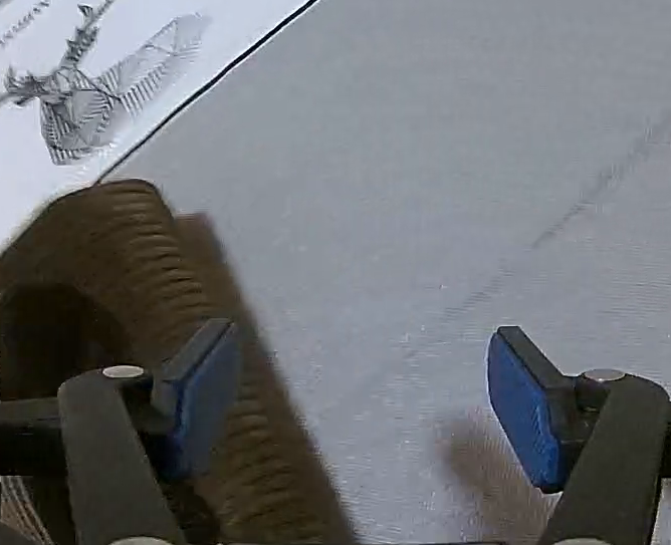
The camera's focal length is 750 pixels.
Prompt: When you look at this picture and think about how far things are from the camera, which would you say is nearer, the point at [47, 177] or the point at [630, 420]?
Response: The point at [630, 420].

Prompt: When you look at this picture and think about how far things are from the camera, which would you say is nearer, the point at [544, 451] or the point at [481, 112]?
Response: The point at [544, 451].

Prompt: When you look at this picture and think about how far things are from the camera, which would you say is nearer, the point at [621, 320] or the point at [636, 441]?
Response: The point at [636, 441].

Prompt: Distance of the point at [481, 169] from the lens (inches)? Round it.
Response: About 11 inches.

